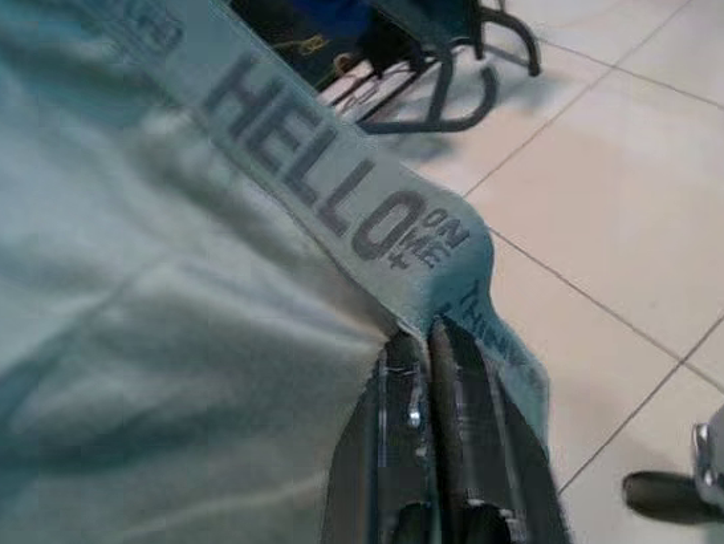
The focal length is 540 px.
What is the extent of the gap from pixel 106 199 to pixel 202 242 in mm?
32

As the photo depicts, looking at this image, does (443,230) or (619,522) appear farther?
(619,522)

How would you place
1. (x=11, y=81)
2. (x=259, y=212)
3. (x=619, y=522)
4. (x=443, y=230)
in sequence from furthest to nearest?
(x=619, y=522) > (x=11, y=81) > (x=259, y=212) > (x=443, y=230)

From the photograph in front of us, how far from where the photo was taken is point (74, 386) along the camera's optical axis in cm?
11.6

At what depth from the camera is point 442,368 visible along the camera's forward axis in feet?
0.299

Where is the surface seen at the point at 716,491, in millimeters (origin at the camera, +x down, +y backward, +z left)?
(218, -521, -352)

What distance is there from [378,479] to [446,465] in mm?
11

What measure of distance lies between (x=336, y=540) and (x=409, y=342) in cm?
3.7

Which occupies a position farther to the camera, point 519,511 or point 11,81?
point 11,81

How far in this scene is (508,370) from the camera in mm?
118

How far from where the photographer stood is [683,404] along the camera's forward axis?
0.773 metres

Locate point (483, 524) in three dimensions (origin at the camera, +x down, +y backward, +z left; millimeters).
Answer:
(32, -68, -15)

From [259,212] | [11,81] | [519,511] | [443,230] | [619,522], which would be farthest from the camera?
[619,522]

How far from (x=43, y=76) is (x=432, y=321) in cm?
13.9

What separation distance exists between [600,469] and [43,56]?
0.819 m

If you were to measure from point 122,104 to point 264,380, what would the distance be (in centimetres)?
9.5

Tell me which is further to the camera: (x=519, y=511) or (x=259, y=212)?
(x=259, y=212)

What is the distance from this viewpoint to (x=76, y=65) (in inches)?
6.17

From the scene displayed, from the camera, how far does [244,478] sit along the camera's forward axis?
0.357 ft

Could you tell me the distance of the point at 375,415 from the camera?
0.082 meters

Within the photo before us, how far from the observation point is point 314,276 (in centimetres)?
12.1

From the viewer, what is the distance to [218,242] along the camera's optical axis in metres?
0.133

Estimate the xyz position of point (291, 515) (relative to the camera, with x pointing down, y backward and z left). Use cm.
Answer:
(4.5, -10.1, 1.3)
